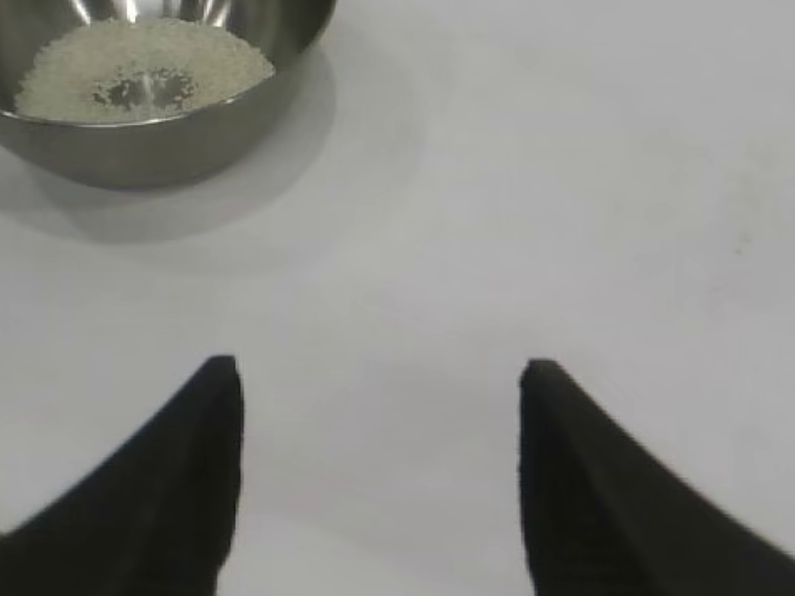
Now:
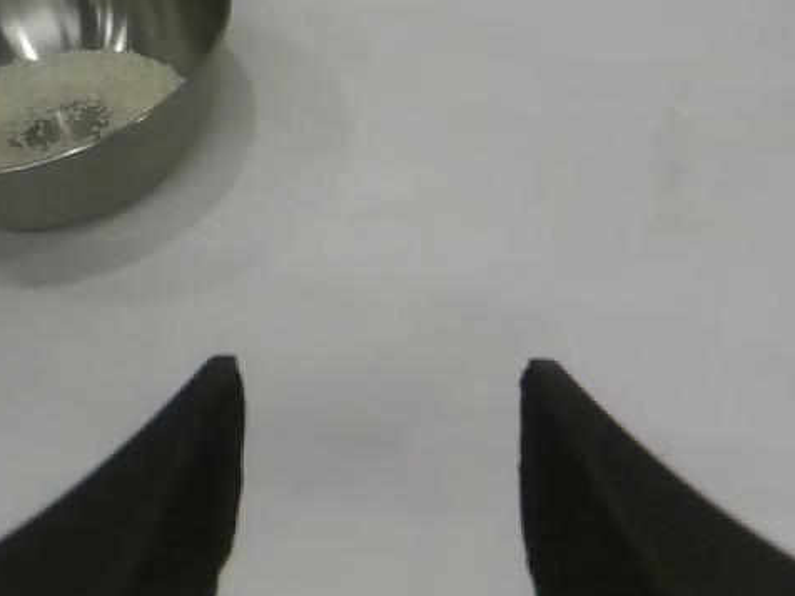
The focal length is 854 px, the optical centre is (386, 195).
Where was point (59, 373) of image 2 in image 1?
[103, 330]
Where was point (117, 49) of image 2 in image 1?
[215, 25]
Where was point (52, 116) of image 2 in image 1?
[139, 78]
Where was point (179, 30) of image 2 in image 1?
[277, 18]
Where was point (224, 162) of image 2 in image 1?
[296, 155]
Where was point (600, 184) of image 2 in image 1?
[665, 249]
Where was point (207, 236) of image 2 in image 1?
[268, 224]
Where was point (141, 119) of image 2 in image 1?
[229, 101]
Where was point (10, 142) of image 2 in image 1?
[95, 97]
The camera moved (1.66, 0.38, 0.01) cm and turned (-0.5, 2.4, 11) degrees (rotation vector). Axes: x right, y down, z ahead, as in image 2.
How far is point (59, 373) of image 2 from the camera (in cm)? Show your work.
In image 1: (103, 330)
Lens distortion: small
Without the rotation = (103, 330) rotated by (0.5, -2.4, -11) degrees = (94, 380)
Disparity in x = 94 − 59 = 35 px
Pixels from centre = 94 − 386 = -292 px
Depth = (focal length × move right − pixels from centre × move ahead) / disparity = (854 × 1.66 − (-292) × 0.01) / 35 = (1417.64 − (-2.92)) / 35 = 1420.56 / 35 = 40.6 cm
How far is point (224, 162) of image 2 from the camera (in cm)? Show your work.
In image 1: (296, 155)
Lens distortion: small
Without the rotation = (296, 155) rotated by (0.5, -2.4, -11) degrees = (253, 169)
Disparity in x = 253 − 224 = 29 px
Pixels from centre = 253 − 386 = -133 px
Depth = (focal length × move right − pixels from centre × move ahead) / disparity = (854 × 1.66 − (-133) × 0.01) / 29 = (1417.64 − (-1.33)) / 29 = 1418.97 / 29 = 48.9 cm
